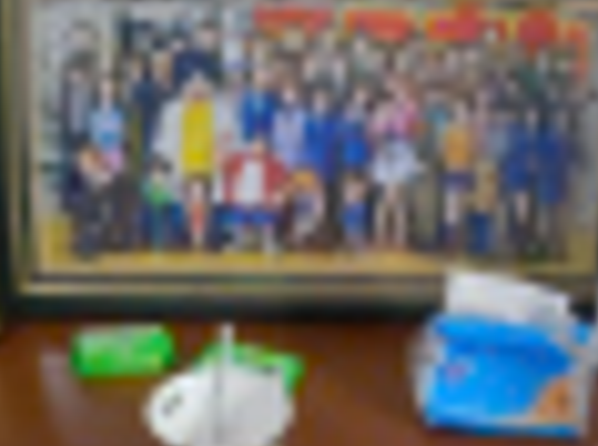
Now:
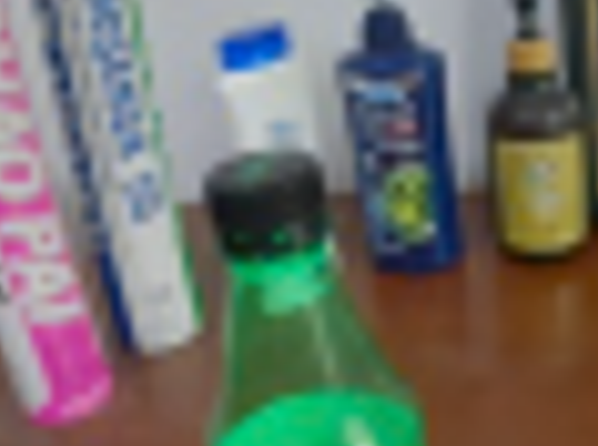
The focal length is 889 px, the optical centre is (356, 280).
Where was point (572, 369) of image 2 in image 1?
out of view
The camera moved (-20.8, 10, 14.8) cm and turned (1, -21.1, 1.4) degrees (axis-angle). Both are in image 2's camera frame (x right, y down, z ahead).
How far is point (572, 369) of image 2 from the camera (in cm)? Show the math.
Match in image 1: out of view, so can't triangulate
Estimated depth ~ 55.4 cm
